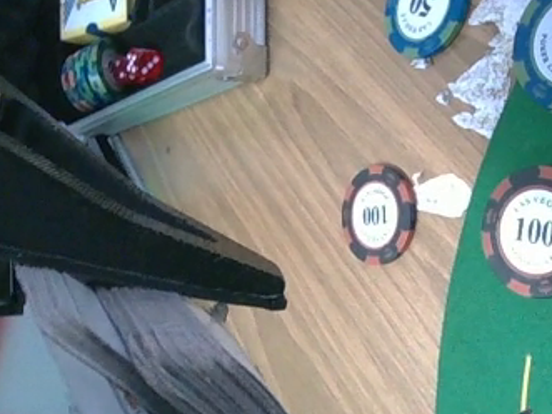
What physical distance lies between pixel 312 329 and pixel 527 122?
0.138 metres

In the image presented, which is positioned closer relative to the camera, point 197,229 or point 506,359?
point 197,229

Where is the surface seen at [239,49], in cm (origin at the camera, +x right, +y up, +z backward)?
(-1.7, 7.5, -31.9)

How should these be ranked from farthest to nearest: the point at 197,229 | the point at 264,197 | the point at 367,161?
the point at 264,197
the point at 367,161
the point at 197,229

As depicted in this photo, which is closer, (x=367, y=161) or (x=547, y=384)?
(x=547, y=384)

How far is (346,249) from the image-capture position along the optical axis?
27.8cm

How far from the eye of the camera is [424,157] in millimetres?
243

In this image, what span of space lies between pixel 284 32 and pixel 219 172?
0.087 m

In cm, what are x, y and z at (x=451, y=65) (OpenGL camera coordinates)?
(6.4, 5.1, -23.4)

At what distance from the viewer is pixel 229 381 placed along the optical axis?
85 millimetres

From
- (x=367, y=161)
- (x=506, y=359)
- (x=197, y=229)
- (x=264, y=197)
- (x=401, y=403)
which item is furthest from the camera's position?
(x=264, y=197)

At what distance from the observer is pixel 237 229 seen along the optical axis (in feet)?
1.139

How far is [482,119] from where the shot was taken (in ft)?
0.728

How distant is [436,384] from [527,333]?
1.82 inches

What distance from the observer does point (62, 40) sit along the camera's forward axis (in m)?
0.461

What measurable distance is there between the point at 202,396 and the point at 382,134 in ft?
0.635

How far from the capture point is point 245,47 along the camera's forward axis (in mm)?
322

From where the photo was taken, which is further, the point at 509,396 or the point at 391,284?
the point at 391,284

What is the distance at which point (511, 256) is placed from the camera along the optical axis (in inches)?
7.70

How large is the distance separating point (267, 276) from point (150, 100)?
0.891ft

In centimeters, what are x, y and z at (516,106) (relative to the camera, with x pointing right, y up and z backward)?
(7.9, 3.3, -20.8)

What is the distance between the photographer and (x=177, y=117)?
0.406 m
